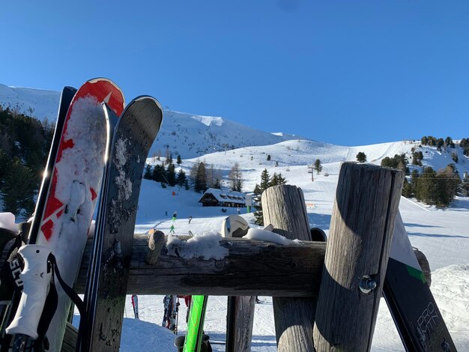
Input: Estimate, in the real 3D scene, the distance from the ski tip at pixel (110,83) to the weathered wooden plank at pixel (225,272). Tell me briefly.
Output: About 57.4 centimeters, straight-line.
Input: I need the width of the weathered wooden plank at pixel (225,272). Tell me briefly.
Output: Probably around 14.1 centimeters.
